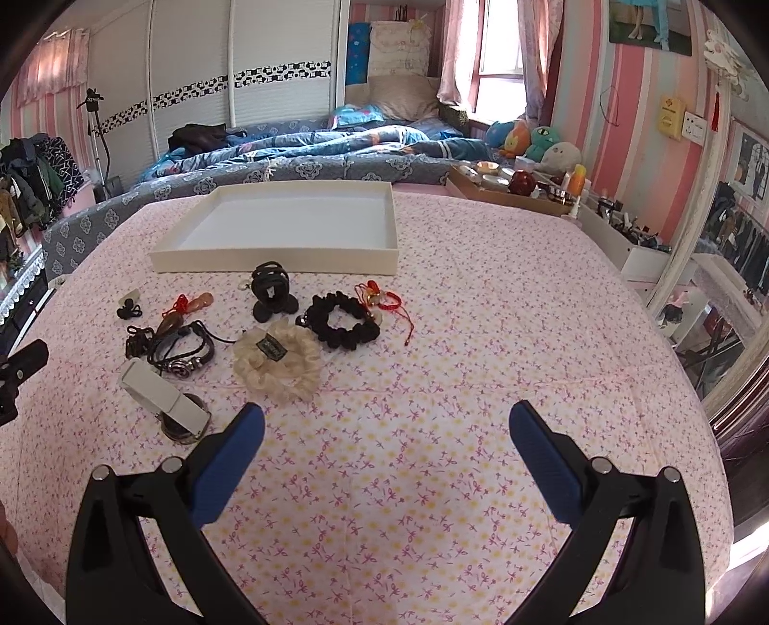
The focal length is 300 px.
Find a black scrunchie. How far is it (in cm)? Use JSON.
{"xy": [316, 318], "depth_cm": 25.3}
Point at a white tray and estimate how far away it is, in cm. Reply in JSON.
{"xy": [313, 226], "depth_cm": 41.3}
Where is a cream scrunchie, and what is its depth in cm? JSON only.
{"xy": [294, 376], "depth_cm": 22.3}
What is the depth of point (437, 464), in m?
0.183
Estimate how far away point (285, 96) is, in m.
2.016
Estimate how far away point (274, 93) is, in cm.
197.3
